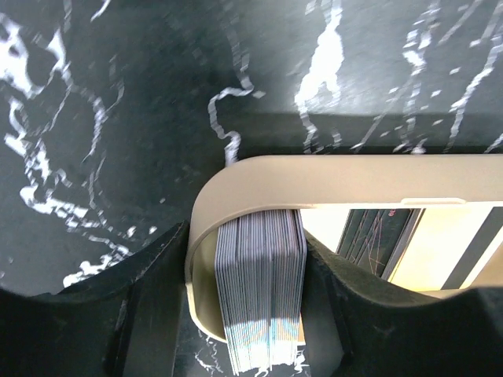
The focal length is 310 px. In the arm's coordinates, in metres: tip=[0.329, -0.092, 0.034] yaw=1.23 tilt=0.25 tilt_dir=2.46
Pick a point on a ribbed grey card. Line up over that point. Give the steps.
Ribbed grey card: pixel (261, 245)
Spot straight below the gripper: (242, 229)
Offset right in the picture ≈ 0.005 m
Offset up in the picture ≈ 0.022 m, after correcting for the viewing angle (in raw pixels, the point is below the landing spot)
Picture right, in the arm's axes = (cos(yaw), sin(yaw)) = (cos(1.23), sin(1.23)) = (0.334, 0.942)
Picture up, in the arm's axes = (-sin(yaw), cos(yaw)) = (-0.942, 0.334)
Move = offset right × picture right + offset up × picture up = 0.005 × (0.334, 0.942) + 0.022 × (-0.942, 0.334) = (-0.019, 0.012) m
Target = tip + move = (0.329, -0.092) + (-0.019, 0.012) = (0.310, -0.080) m
Distance to move = √((-0.019)² + 0.012²) = 0.022 m
Lined up to begin with (within 0.02 m)? 0.022 ≥ 0.02, so no
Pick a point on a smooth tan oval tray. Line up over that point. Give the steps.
Smooth tan oval tray: pixel (266, 182)
Spot straight below the gripper: (242, 229)
Offset right in the picture ≈ 0.009 m
Offset up in the picture ≈ 0.035 m
Picture right, in the arm's axes = (cos(yaw), sin(yaw)) = (cos(1.23), sin(1.23)) = (0.334, 0.942)
Picture up, in the arm's axes = (-sin(yaw), cos(yaw)) = (-0.942, 0.334)
Move = offset right × picture right + offset up × picture up = 0.009 × (0.334, 0.942) + 0.035 × (-0.942, 0.334) = (-0.030, 0.020) m
Target = tip + move = (0.329, -0.092) + (-0.030, 0.020) = (0.299, -0.072) m
Distance to move = √((-0.030)² + 0.020²) = 0.036 m
Lined up to begin with (within 0.02 m)? 0.036 ≥ 0.02, so no
